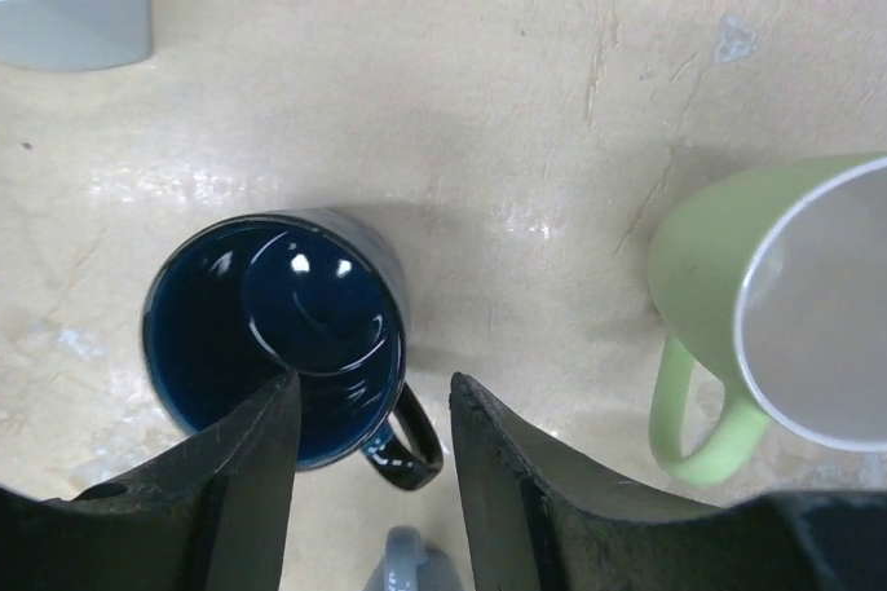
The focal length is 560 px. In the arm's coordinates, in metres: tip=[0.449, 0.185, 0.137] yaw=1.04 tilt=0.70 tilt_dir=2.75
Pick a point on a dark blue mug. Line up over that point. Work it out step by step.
Dark blue mug: at (278, 291)
Where the gripper would land: (385, 383)
Gap right in the picture ≈ -0.058 m
Gap up in the picture ≈ 0.023 m
Picture right, in the arm's axes = (cos(yaw), sin(yaw)) = (cos(1.04), sin(1.04)) = (0.506, 0.862)
Picture up, in the arm's axes = (-sin(yaw), cos(yaw)) = (-0.862, 0.506)
Move = gap right × picture right + gap up × picture up = -0.058 × (0.506, 0.862) + 0.023 × (-0.862, 0.506) = (-0.049, -0.038) m
Goal = tip + move = (0.449, 0.185) + (-0.049, -0.038) = (0.400, 0.147) m
Distance to move = √((-0.049)² + (-0.038)²) = 0.062 m
Lined up to begin with (within 0.02 m)? 0.062 ≥ 0.02, so no
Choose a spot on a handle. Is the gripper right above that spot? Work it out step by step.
Handle: at (705, 468)
Where the gripper would land: (385, 383)
Gap right in the picture ≈ 0.102 m
Gap up in the picture ≈ -0.026 m
Picture right, in the arm's axes = (cos(yaw), sin(yaw)) = (cos(1.04), sin(1.04)) = (0.506, 0.862)
Picture up, in the arm's axes = (-sin(yaw), cos(yaw)) = (-0.862, 0.506)
Move = gap right × picture right + gap up × picture up = 0.102 × (0.506, 0.862) + (-0.026) × (-0.862, 0.506) = (0.074, 0.075) m
Goal = tip + move = (0.449, 0.185) + (0.074, 0.075) = (0.523, 0.260) m
Distance to move = √(0.074² + 0.075²) = 0.105 m
Lined up (within 0.02 m)? 0.105 ≥ 0.02, so no
